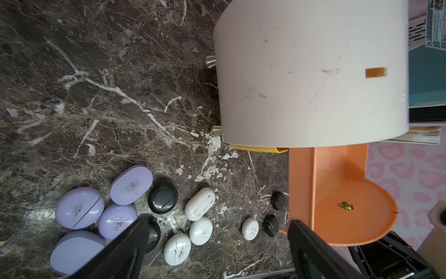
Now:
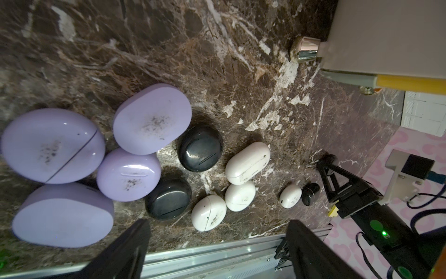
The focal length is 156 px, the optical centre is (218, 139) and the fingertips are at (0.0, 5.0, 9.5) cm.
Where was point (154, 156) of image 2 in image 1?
[133, 205]
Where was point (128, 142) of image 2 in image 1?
[117, 198]
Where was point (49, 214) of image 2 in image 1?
[70, 248]
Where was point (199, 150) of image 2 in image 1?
[161, 198]
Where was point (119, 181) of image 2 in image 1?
[111, 224]
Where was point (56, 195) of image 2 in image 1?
[76, 236]
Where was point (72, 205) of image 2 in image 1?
[83, 242]
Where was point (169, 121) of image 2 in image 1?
[139, 183]
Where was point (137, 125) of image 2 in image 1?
[122, 188]
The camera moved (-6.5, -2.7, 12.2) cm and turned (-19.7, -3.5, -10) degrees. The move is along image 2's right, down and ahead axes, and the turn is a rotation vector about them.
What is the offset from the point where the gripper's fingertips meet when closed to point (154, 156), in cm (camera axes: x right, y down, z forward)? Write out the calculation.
Same point in image 1: (133, 205)
Lens distortion: small, but non-square pixels can throw off triangulation
Estimated depth: about 14.1 cm
Right of the camera: about -5.7 cm
Down from the camera: about 1.4 cm
From the fingertips = (right, down, depth) - fingertips = (-5.7, 1.4, 14.1) - (0.0, 5.0, 9.5) = (-5.7, -3.6, 4.6) cm
Between the fingers? no
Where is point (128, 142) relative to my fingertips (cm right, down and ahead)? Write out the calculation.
Same point in image 1: (117, 198)
Lens distortion: small, but non-square pixels can throw off triangulation
Estimated depth: about 11.2 cm
Right of the camera = (x - centre x) * depth / focal length = (128 - 218) * 11.2 / 156 = -6.5 cm
Down from the camera = (y - centre y) * depth / focal length = (142 - 139) * 11.2 / 156 = 0.2 cm
From the fingertips = (right, down, depth) - fingertips = (-6.5, 0.2, 11.2) - (0.0, 5.0, 9.5) = (-6.5, -4.8, 1.7) cm
Between the fingers? no
